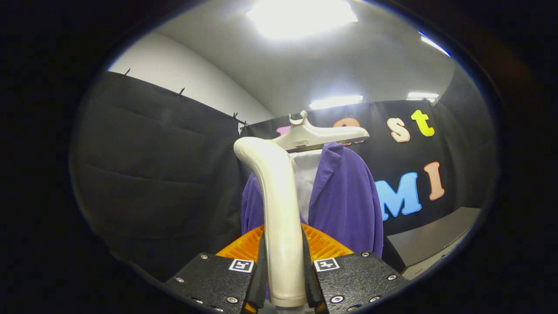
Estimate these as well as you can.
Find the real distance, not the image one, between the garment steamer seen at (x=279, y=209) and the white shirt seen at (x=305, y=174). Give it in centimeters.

24.9

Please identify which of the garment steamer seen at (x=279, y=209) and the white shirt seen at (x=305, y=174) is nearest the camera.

garment steamer

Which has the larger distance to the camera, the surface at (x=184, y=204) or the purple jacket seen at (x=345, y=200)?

surface at (x=184, y=204)

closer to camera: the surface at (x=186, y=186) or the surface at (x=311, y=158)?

surface at (x=311, y=158)

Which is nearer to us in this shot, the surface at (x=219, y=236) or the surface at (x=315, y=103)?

surface at (x=219, y=236)

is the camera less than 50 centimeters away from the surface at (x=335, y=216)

Yes

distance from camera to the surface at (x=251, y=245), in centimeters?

9.4

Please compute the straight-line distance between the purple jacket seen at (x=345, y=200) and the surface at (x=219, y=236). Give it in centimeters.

82.6

